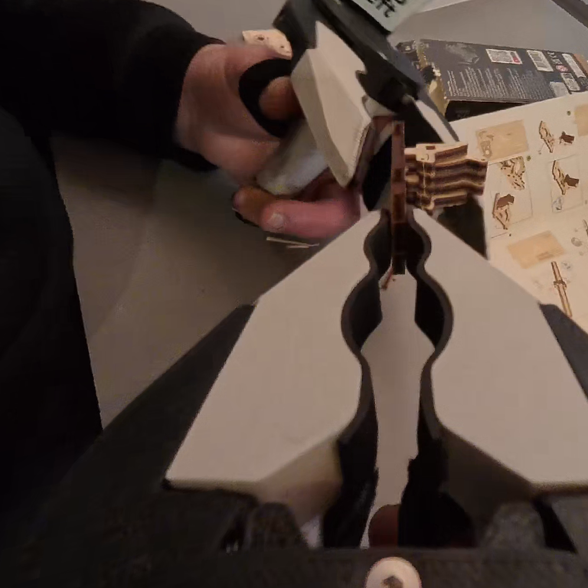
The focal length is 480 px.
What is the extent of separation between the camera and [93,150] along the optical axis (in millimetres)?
362

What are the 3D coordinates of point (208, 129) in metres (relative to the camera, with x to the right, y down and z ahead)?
(-0.047, -0.099, 0.294)

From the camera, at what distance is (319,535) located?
21.3 centimetres

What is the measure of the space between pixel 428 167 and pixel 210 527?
12.4 centimetres

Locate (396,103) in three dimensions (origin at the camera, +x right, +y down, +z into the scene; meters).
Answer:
(0.054, -0.100, 0.235)

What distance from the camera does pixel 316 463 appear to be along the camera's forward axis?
7.0 centimetres

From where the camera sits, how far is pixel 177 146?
32.9cm

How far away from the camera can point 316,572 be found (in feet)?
0.175

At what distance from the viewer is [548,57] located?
40.1 centimetres

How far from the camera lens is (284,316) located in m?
0.094

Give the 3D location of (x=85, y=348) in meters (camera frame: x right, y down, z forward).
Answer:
(-0.104, 0.026, 0.284)

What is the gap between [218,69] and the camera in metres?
0.266

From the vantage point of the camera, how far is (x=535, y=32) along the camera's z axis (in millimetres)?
484

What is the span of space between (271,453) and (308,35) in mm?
166
